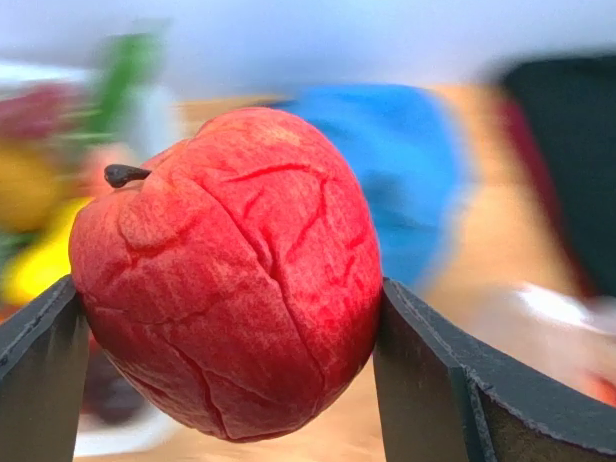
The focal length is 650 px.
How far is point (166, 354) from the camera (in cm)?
11.9
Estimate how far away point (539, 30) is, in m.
0.652
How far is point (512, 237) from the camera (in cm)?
64.3
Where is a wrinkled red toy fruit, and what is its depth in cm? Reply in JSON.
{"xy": [228, 271], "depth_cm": 11.2}
